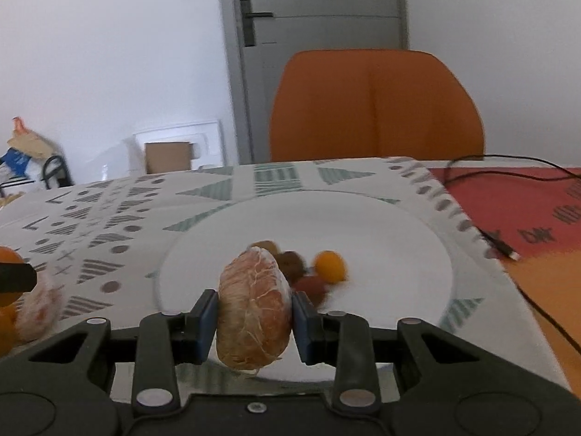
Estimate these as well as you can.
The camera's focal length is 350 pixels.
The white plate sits 9 inches from the camera.
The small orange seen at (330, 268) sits 10 inches from the camera.
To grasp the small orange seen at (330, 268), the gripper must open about 1 inch.
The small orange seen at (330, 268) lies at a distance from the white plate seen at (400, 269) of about 2 inches.
